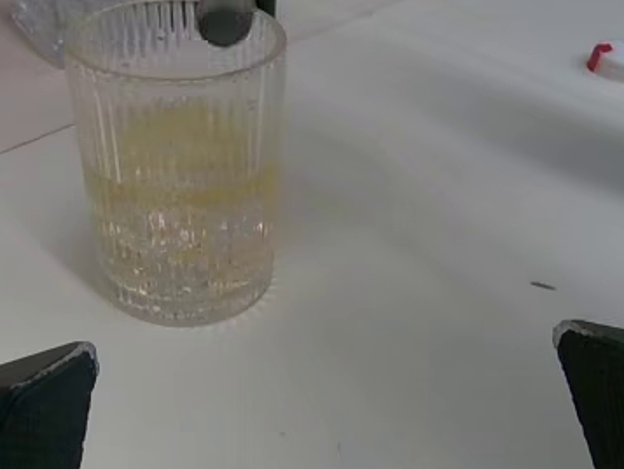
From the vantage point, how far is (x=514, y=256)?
11.52 inches

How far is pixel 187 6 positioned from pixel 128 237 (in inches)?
3.03

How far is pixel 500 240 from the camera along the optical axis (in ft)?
0.987

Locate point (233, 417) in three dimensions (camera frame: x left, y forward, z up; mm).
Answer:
(25, 216, -58)

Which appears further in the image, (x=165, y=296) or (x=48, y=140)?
(x=48, y=140)

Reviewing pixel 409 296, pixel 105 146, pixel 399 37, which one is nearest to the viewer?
pixel 105 146

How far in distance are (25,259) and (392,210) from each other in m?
0.156

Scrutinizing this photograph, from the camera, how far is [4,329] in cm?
23.9

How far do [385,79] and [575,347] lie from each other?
332mm

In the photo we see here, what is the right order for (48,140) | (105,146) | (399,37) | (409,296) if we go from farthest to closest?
(399,37)
(48,140)
(409,296)
(105,146)

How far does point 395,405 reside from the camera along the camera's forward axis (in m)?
0.225

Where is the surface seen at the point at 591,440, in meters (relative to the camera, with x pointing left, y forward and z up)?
(-0.038, 0.097, -0.028)

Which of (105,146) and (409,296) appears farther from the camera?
(409,296)

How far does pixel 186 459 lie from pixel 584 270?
17.9 cm

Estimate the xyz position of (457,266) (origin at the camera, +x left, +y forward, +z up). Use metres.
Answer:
(-0.057, 0.285, -0.013)

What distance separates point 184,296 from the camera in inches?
9.27

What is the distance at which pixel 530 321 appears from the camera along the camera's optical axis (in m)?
0.262

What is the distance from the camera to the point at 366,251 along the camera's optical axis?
0.288 meters

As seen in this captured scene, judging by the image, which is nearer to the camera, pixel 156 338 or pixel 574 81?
pixel 156 338

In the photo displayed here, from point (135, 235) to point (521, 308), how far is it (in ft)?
0.478

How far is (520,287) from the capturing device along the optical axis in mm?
277

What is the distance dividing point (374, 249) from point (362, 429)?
0.091 m

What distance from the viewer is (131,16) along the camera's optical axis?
22.6 cm
